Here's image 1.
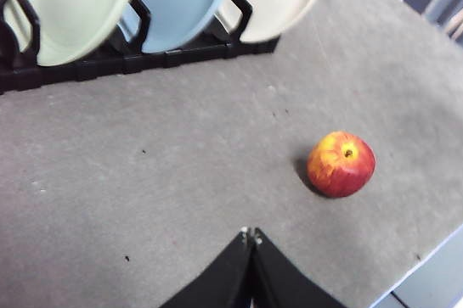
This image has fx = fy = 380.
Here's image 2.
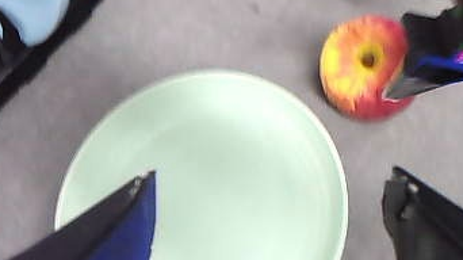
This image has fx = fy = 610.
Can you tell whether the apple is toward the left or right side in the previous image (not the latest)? right
